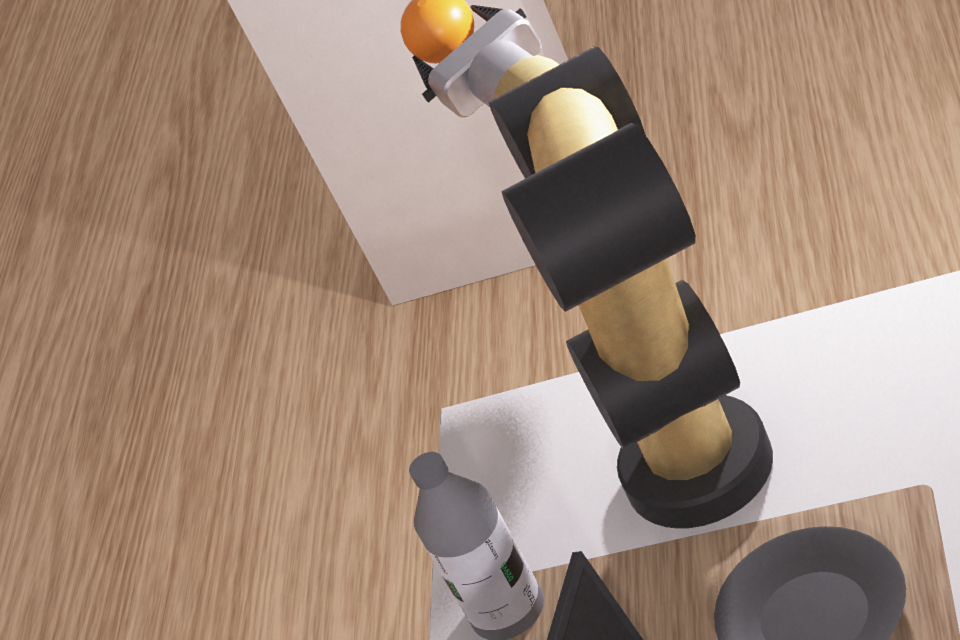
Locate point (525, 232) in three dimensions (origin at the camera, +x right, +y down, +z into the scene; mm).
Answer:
(34, -66, 1456)

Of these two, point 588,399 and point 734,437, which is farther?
point 588,399

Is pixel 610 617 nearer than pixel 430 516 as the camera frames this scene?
Yes

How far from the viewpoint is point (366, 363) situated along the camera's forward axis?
10.024 ft

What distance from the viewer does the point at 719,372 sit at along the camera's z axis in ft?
5.287

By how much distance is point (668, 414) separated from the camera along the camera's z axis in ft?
5.325

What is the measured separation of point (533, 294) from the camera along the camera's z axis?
119.17 inches

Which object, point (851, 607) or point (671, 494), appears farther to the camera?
point (671, 494)

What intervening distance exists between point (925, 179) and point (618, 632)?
62.80 inches

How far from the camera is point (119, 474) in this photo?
308.1 centimetres

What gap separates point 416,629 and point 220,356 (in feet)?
2.600

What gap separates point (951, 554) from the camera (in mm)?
1567

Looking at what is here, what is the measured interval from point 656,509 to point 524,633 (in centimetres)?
15.7

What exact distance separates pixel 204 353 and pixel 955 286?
1.705 meters

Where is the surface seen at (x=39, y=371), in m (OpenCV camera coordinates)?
(-0.769, 0.090, 3.379)

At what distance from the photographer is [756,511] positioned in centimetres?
167.9

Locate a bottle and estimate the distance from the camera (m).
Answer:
(474, 551), 1.608 m

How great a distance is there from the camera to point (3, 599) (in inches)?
116.55
